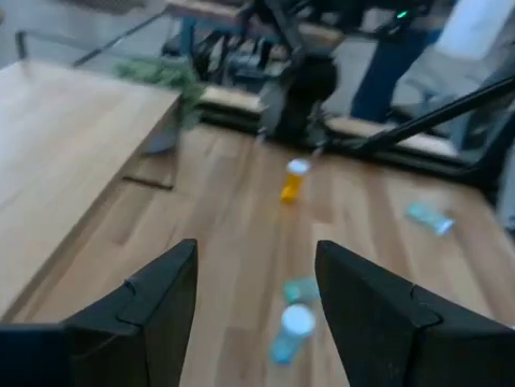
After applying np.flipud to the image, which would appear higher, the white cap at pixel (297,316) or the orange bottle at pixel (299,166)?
the white cap
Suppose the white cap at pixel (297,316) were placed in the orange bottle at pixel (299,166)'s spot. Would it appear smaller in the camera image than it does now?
yes
